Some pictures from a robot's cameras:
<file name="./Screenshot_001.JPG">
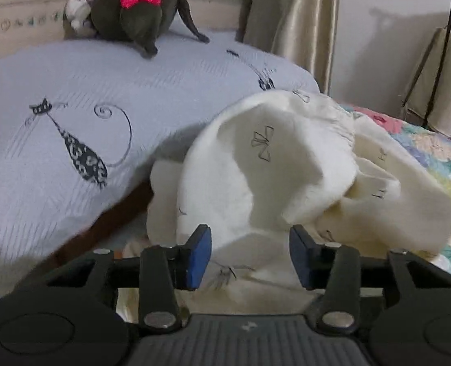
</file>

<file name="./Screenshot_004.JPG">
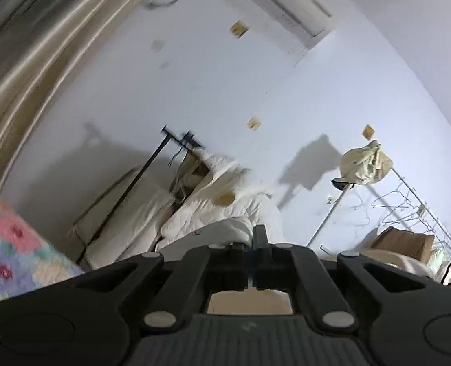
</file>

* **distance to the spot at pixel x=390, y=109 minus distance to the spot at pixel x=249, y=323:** 158.1 cm
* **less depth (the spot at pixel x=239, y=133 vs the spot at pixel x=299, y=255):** the spot at pixel x=299, y=255
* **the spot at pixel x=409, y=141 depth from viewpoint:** 168.3 cm
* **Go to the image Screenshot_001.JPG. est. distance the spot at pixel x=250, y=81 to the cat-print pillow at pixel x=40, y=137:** 29.9 cm
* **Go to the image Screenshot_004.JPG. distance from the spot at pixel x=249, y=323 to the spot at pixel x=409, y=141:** 201.8 cm
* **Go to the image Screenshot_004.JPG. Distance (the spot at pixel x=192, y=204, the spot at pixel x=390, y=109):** 137.2 cm
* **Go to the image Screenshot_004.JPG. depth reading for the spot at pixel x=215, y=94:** 142.9 cm
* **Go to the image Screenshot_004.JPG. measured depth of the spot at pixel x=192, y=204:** 106.7 cm
